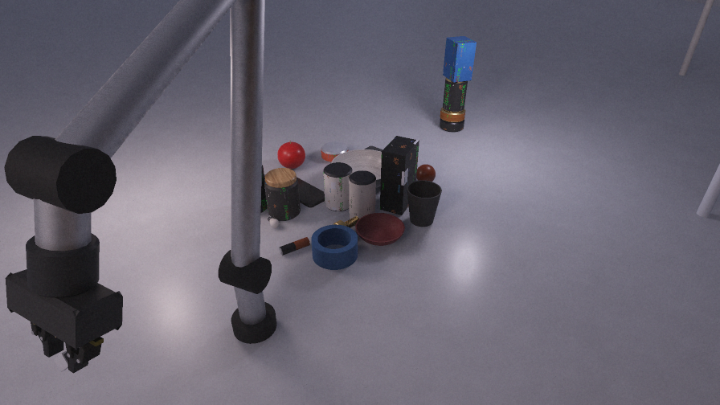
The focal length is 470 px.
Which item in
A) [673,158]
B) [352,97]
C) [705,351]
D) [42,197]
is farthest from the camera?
[352,97]

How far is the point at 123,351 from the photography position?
860mm

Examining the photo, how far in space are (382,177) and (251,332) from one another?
0.51 meters

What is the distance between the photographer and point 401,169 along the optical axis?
1150 mm

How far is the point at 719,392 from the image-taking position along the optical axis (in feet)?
2.60

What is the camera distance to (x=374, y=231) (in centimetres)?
115.6

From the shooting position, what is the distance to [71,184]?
0.42 metres

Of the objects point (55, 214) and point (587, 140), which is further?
point (587, 140)

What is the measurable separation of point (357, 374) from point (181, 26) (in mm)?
607

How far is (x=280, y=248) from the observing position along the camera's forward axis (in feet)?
3.55

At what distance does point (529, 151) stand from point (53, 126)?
5.405 feet

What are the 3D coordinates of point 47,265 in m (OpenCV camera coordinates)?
(-0.297, 0.060, 0.449)

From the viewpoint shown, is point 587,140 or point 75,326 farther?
point 587,140

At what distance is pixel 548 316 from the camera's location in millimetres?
933

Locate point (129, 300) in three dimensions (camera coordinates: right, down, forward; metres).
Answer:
(-0.472, 0.200, 0.968)

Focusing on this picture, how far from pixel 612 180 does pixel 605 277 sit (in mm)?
459

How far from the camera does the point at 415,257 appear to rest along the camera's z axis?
1082 millimetres

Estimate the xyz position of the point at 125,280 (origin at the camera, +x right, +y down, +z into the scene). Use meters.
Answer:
(-0.504, 0.169, 1.016)

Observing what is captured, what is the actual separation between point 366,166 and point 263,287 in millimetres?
656

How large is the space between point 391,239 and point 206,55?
178.5 centimetres

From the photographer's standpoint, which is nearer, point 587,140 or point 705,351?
point 705,351

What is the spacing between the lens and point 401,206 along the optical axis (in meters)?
1.21

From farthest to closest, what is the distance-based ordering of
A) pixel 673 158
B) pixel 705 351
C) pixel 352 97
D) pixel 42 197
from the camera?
pixel 352 97
pixel 673 158
pixel 705 351
pixel 42 197
